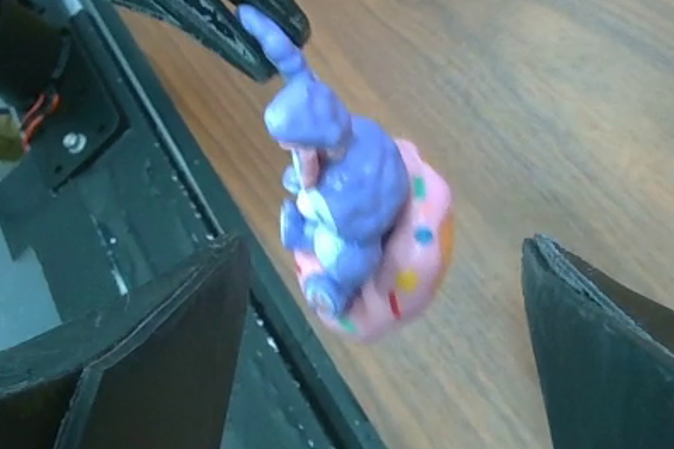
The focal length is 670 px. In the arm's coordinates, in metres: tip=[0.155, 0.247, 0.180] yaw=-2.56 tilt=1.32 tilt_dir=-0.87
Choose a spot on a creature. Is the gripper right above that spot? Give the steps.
Creature: at (349, 194)
Spot straight below the gripper: (436, 282)
Offset right in the image ~ -0.009 m
Offset up in the image ~ 0.014 m
Image right, in the arm's axes = (cos(yaw), sin(yaw)) = (cos(-2.56), sin(-2.56)) = (-0.836, -0.549)
Image up, in the arm's axes = (-sin(yaw), cos(yaw)) = (0.549, -0.836)
Move = offset right * image right + offset up * image up = -0.009 * (-0.836, -0.549) + 0.014 * (0.549, -0.836) = (0.015, -0.007) m
Target = tip + move = (0.155, 0.247) + (0.015, -0.007) = (0.170, 0.240) m
Length of the move = sqrt(0.015**2 + (-0.007)**2) = 0.017 m
Lined up (within 0.02 m)? 0.017 < 0.02, so yes
